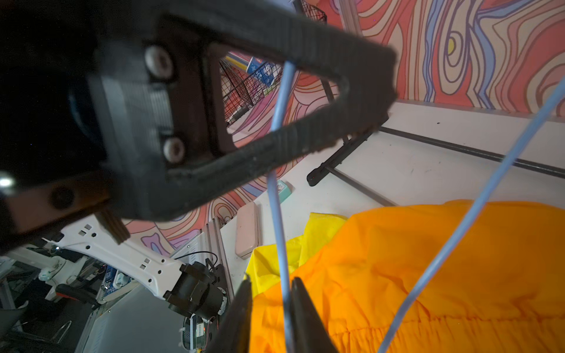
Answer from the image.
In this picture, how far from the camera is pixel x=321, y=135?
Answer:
60 millimetres.
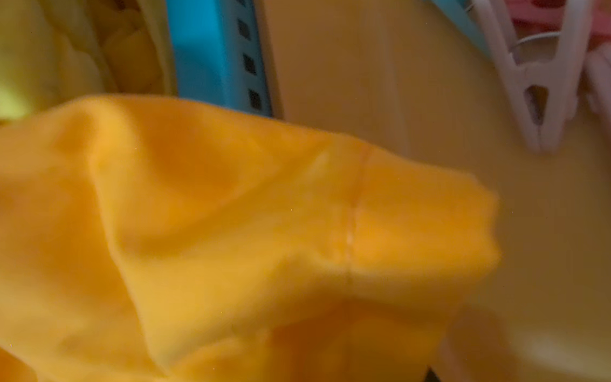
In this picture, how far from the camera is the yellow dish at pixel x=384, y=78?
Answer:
154 millimetres.
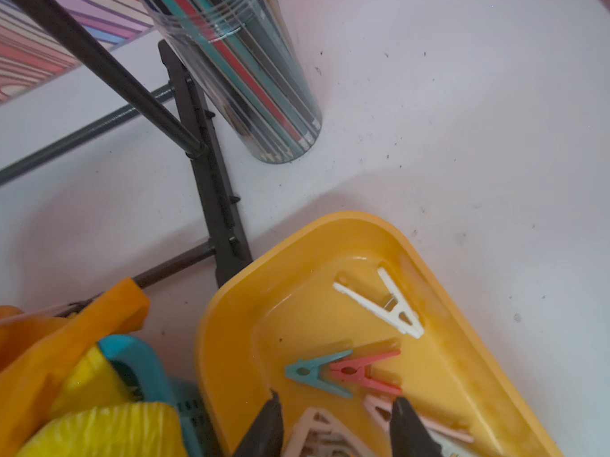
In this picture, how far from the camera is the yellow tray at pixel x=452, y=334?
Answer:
197 millimetres.
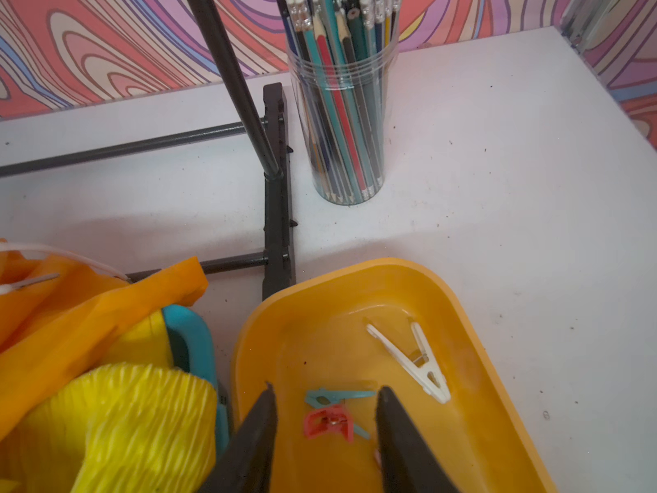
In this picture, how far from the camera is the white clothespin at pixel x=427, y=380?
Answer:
222 millimetres.
